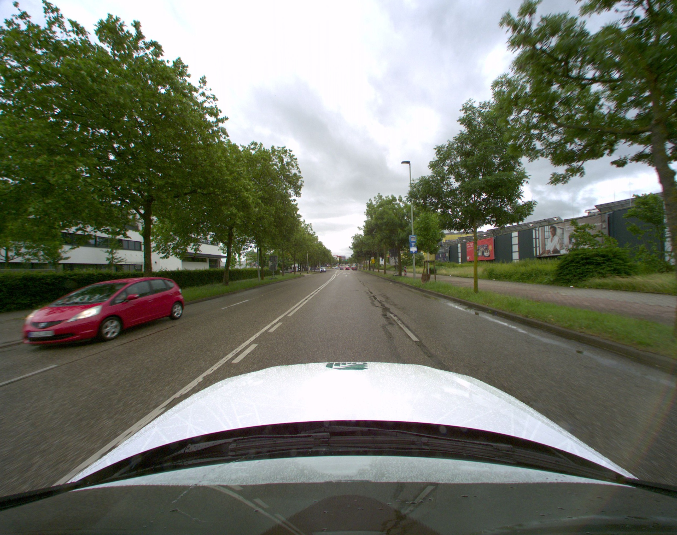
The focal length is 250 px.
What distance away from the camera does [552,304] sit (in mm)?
7390

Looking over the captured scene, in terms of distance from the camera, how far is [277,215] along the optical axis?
22.4 metres

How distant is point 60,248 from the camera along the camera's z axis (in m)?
16.5

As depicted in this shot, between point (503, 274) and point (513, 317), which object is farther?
point (503, 274)

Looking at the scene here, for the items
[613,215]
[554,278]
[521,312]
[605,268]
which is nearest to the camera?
[521,312]

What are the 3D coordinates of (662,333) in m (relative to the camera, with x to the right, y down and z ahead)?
(5.60, 1.18, 4.45)

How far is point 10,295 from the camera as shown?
11122 millimetres

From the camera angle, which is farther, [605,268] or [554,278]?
[554,278]

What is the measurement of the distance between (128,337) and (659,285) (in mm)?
17546

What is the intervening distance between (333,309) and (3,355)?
7906mm

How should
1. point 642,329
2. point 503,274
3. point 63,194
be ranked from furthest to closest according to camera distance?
1. point 503,274
2. point 63,194
3. point 642,329

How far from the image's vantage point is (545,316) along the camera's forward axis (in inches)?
253

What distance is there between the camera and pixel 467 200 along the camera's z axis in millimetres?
11906

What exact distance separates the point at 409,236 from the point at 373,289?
7.16 meters

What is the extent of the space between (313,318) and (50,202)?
38.6 feet

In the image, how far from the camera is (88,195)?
30.2 feet

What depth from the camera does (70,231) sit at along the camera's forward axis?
1061cm

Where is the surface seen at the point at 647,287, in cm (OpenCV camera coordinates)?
(1166, 80, 972)

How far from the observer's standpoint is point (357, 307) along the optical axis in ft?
31.2

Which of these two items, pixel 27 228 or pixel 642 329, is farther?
pixel 27 228

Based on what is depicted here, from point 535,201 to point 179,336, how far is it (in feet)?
44.6

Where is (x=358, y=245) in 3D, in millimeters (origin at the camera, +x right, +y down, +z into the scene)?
(3386, -4547, 55918)

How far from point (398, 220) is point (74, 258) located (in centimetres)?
3568
